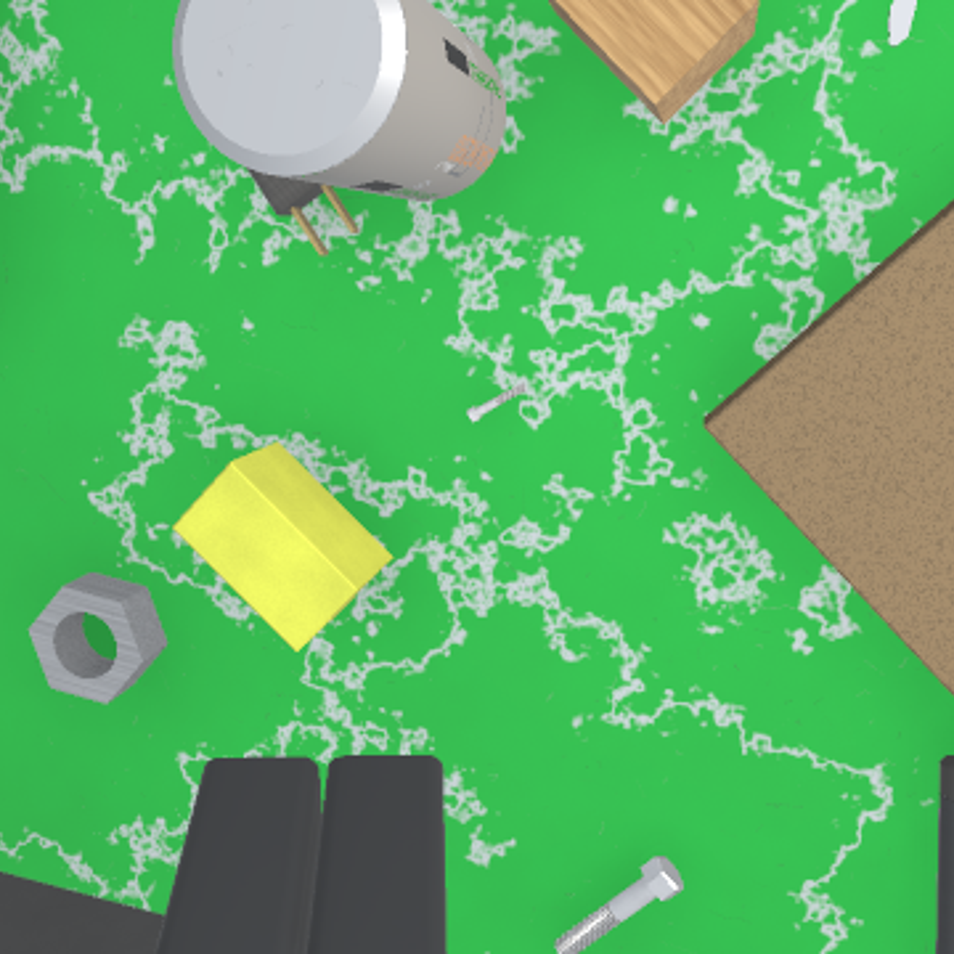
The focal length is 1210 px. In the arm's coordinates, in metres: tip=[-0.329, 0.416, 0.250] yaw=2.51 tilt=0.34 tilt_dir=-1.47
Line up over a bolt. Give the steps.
Bolt: pixel (496, 401)
Going straight down, the gripper lands at: (608, 407)
Offset right in the picture ≈ -0.036 m
Offset up in the picture ≈ 0.001 m
Picture right, in the arm's axes = (cos(yaw), sin(yaw)) = (cos(2.51), sin(2.51)) = (-0.807, 0.590)
Picture up, in the arm's axes = (-sin(yaw), cos(yaw)) = (-0.590, -0.807)
Move = offset right × picture right + offset up × picture up = -0.036 × (-0.807, 0.590) + 0.001 × (-0.590, -0.807) = (0.028, -0.022) m
Goal = tip + move = (-0.329, 0.416) + (0.028, -0.022) = (-0.301, 0.394) m
Distance to move = √(0.028² + (-0.022)²) = 0.036 m
Lined up to begin with (within 0.02 m)? 0.036 ≥ 0.02, so no
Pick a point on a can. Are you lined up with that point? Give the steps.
Can: pixel (340, 91)
Going straight down, the gripper lands at: (608, 407)
Offset right in the picture ≈ -0.045 m
Offset up in the picture ≈ 0.082 m
Picture right, in the arm's axes = (cos(yaw), sin(yaw)) = (cos(2.51), sin(2.51)) = (-0.807, 0.590)
Picture up, in the arm's axes = (-sin(yaw), cos(yaw)) = (-0.590, -0.807)
Move = offset right × picture right + offset up × picture up = -0.045 × (-0.807, 0.590) + 0.082 × (-0.590, -0.807) = (-0.012, -0.093) m
Goal = tip + move = (-0.329, 0.416) + (-0.012, -0.093) = (-0.341, 0.323) m
Distance to move = √((-0.012)² + (-0.093)²) = 0.094 m
Lined up (within 0.02 m)? 0.094 ≥ 0.02, so no
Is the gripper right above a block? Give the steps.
Block: pixel (661, 43)
Going straight down, the gripper lands at: (608, 407)
Offset right in the picture ≈ 0.017 m
Offset up in the picture ≈ 0.102 m
Picture right, in the arm's axes = (cos(yaw), sin(yaw)) = (cos(2.51), sin(2.51)) = (-0.807, 0.590)
Picture up, in the arm's axes = (-sin(yaw), cos(yaw)) = (-0.590, -0.807)
Move = offset right × picture right + offset up × picture up = 0.017 × (-0.807, 0.590) + 0.102 × (-0.590, -0.807) = (-0.074, -0.072) m
Goal = tip + move = (-0.329, 0.416) + (-0.074, -0.072) = (-0.403, 0.344) m
Distance to move = √((-0.074)² + (-0.072)²) = 0.103 m
Lined up (within 0.02 m)? 0.103 ≥ 0.02, so no
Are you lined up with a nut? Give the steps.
Nut: pixel (75, 650)
Going straight down, the gripper lands at: (608, 407)
Offset right in the picture ≈ -0.189 m
Offset up in the picture ≈ -0.090 m
Picture right, in the arm's axes = (cos(yaw), sin(yaw)) = (cos(2.51), sin(2.51)) = (-0.807, 0.590)
Picture up, in the arm's axes = (-sin(yaw), cos(yaw)) = (-0.590, -0.807)
Move = offset right × picture right + offset up × picture up = -0.189 × (-0.807, 0.590) + (-0.090) × (-0.590, -0.807) = (0.206, -0.039) m
Goal = tip + move = (-0.329, 0.416) + (0.206, -0.039) = (-0.123, 0.377) m
Distance to move = √(0.206² + (-0.039)²) = 0.210 m
Lined up (within 0.02 m)? 0.210 ≥ 0.02, so no
